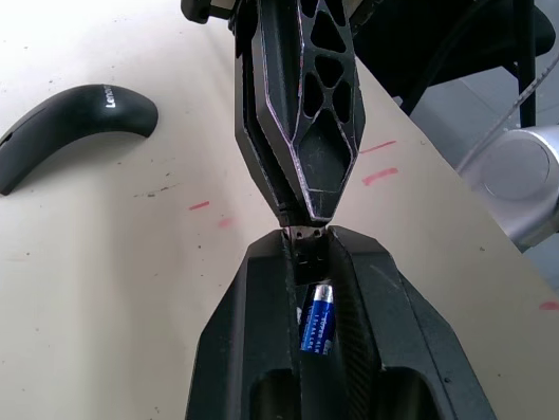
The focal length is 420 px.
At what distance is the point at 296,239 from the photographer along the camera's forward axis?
4.00 inches

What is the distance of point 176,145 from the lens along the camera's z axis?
263mm

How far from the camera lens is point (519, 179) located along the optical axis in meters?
0.36

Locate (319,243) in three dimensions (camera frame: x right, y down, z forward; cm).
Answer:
(1.0, 0.8, 10.2)

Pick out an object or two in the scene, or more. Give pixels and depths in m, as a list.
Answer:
- receiver (300, 234): 0.102 m

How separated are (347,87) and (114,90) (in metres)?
0.22

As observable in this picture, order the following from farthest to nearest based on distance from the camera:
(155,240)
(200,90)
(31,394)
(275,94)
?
(200,90), (155,240), (31,394), (275,94)

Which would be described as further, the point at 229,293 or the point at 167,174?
the point at 167,174

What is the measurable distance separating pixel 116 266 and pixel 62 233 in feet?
0.15

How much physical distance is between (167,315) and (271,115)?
0.445 feet

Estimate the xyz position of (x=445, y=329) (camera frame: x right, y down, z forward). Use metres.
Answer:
(0.027, 0.019, 0.067)

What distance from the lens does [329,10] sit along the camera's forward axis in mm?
103

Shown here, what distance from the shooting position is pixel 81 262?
219 millimetres

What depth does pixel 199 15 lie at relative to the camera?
0.394 ft

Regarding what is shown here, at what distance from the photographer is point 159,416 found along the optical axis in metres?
0.17

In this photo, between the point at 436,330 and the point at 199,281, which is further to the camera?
the point at 199,281

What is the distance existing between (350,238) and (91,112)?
0.722ft

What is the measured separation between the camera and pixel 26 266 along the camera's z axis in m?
0.22
